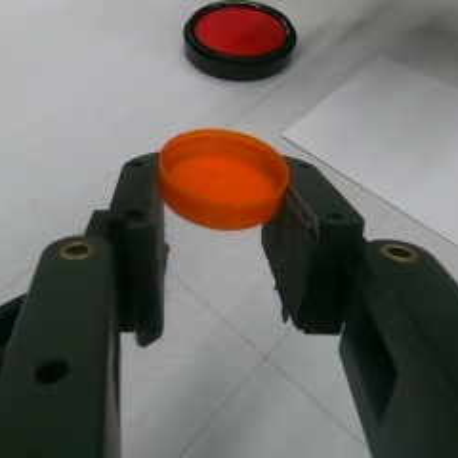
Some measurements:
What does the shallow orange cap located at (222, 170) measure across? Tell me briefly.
Around 3.2 cm, I'd say.
